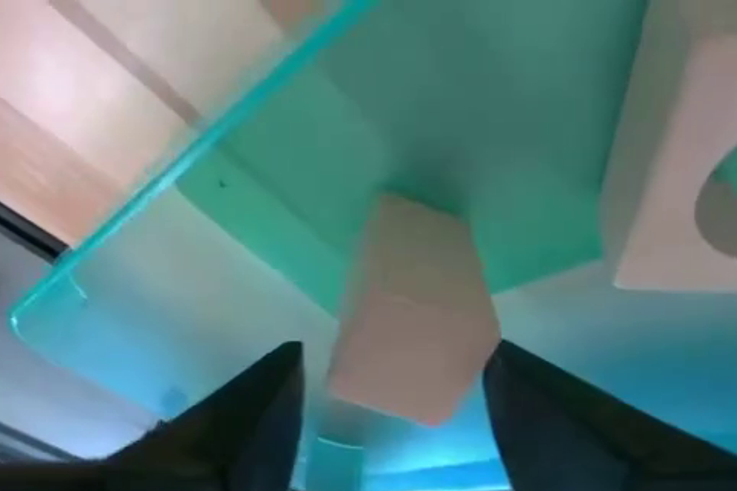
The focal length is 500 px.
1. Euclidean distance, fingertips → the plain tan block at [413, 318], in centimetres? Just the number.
1.6
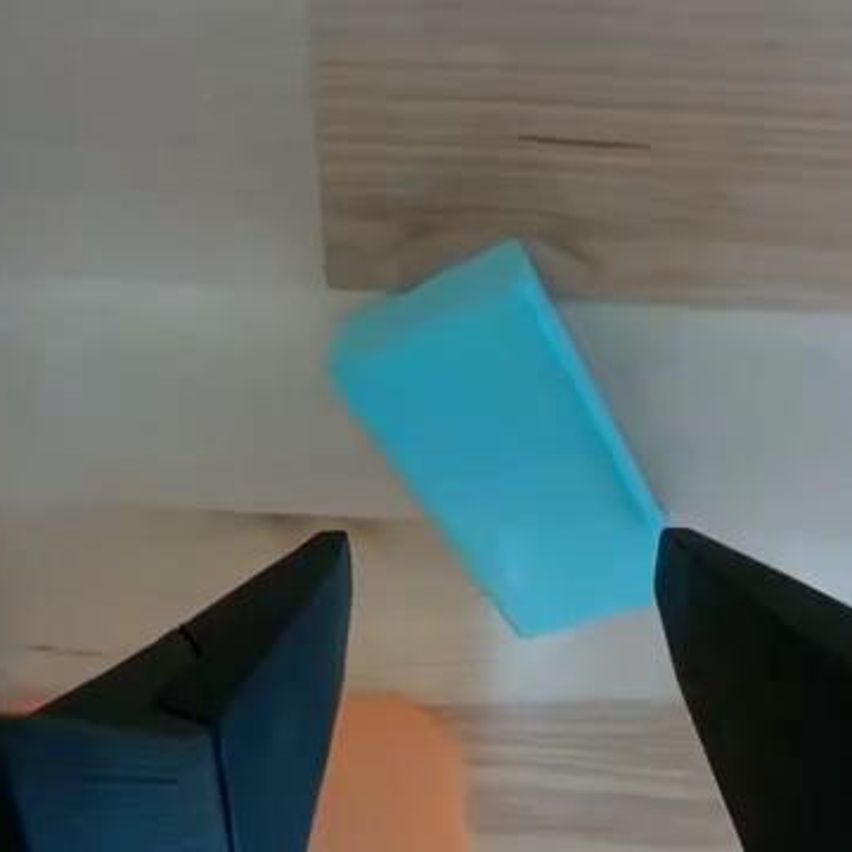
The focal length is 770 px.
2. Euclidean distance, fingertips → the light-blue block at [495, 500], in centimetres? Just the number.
1.3
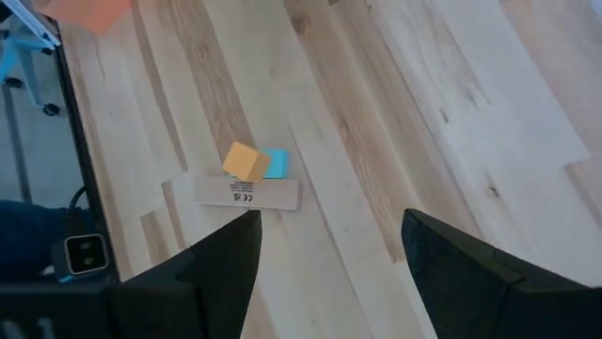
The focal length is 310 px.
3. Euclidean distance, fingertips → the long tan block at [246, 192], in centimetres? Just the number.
22.0
